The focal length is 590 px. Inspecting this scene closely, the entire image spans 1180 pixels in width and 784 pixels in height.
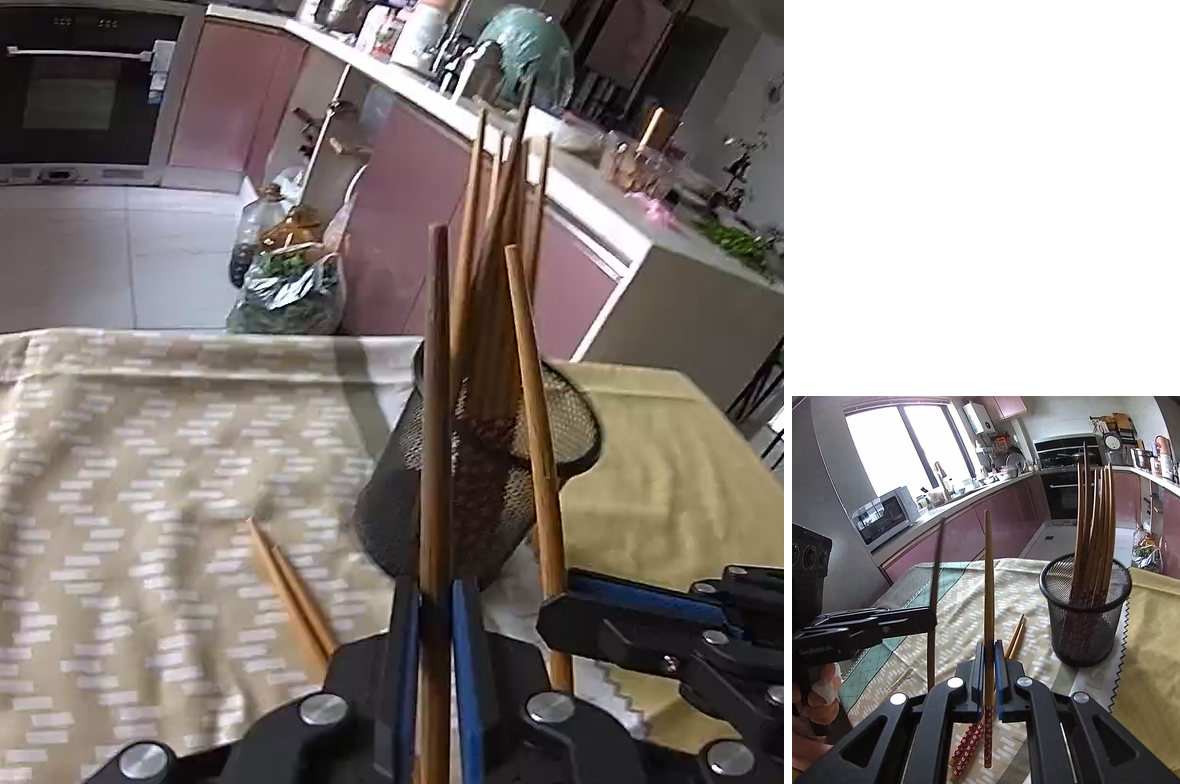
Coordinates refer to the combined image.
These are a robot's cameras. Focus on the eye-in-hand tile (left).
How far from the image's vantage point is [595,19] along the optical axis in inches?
115.91

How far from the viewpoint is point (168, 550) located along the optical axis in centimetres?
23.6

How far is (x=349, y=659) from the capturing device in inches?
3.68

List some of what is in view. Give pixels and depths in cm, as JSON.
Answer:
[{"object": "plain brown chopstick", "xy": [437, 424], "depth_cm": 14.2}, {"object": "floor", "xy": [180, 270], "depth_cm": 178.6}, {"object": "oven", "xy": [74, 81], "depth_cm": 174.7}]

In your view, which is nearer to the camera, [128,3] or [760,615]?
[760,615]

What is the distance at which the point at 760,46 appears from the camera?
3407 millimetres

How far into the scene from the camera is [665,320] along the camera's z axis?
0.83m

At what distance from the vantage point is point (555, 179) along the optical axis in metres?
0.84

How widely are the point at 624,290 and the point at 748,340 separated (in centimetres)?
44.2

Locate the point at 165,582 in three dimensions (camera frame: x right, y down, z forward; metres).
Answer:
(-0.097, 0.078, 0.225)

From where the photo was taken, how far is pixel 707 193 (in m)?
2.21

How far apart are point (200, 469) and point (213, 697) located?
11.8 cm

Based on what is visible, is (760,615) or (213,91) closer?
(760,615)

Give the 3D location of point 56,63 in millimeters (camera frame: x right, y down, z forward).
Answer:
(-1251, -1246, 1658)

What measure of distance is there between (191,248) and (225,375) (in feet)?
5.80

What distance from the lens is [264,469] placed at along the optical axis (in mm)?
294

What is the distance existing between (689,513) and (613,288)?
1.447ft

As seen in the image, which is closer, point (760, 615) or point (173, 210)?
point (760, 615)
